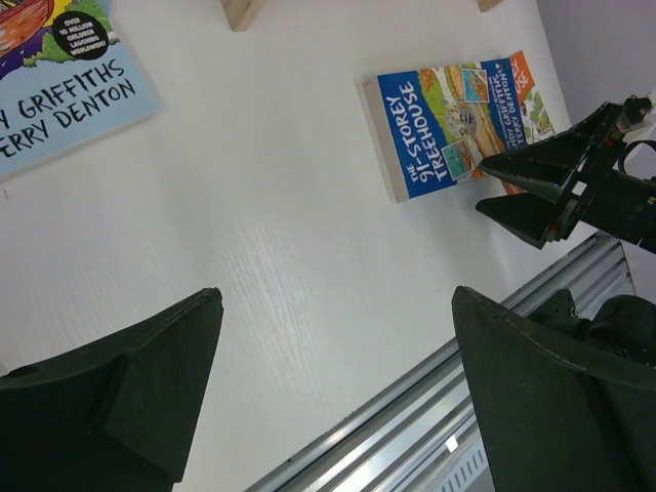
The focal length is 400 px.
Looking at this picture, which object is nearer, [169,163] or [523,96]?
[169,163]

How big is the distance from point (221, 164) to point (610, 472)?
327 mm

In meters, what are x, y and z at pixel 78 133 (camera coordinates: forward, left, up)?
(0.263, 0.170, 0.075)

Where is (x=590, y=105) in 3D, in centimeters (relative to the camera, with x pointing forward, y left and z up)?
(65.7, -42.7, 23.5)

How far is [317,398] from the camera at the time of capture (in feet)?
1.208

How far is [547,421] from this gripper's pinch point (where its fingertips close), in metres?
0.083

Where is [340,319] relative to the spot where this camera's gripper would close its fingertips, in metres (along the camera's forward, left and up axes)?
(0.240, -0.006, -0.051)

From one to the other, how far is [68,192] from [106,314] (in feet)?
0.296

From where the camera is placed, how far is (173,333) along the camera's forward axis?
108mm

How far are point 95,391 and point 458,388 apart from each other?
45.5cm

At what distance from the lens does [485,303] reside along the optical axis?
12.0 centimetres

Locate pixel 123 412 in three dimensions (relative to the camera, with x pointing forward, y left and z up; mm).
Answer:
(83, 44, -35)

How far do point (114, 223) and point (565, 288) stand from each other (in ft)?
1.974

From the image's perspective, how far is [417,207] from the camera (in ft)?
1.499

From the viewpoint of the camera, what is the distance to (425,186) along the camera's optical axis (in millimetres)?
431

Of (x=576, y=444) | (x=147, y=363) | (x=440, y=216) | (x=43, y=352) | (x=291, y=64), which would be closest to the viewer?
(x=576, y=444)

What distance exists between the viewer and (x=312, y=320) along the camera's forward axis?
0.373m

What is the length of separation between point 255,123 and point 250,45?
0.073m

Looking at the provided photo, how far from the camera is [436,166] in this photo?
43.9 centimetres

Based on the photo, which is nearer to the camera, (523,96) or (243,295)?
(243,295)

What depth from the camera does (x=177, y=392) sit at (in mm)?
110

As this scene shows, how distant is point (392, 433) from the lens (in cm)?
40.8

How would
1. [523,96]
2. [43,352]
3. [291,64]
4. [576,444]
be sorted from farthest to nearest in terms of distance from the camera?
[523,96]
[291,64]
[43,352]
[576,444]

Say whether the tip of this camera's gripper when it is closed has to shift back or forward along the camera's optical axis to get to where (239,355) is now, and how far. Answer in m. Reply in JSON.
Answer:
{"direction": "forward", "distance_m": 0.184}

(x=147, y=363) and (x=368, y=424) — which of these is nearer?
(x=147, y=363)

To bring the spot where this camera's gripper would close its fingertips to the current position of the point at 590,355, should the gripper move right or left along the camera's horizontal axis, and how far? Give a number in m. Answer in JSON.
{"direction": "right", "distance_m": 0.053}

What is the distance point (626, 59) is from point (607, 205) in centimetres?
39.5
